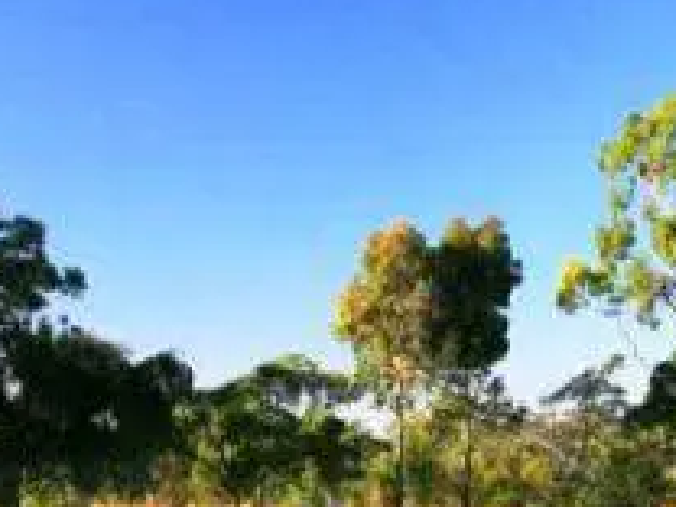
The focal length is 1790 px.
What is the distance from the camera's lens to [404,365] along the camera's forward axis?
207 ft

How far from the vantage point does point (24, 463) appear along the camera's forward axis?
52.9 meters

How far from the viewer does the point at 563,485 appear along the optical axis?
71294 millimetres

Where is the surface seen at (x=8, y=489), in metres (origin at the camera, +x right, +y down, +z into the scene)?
(-9.73, 6.97, 52.80)

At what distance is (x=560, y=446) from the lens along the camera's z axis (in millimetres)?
67876

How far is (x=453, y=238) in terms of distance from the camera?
63.3 meters

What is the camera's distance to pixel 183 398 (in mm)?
58828

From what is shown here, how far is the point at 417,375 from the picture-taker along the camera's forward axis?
2495 inches

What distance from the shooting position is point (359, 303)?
205ft

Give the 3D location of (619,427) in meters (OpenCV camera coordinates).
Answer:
(9.57, 5.93, 60.73)

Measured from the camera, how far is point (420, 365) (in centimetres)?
6271
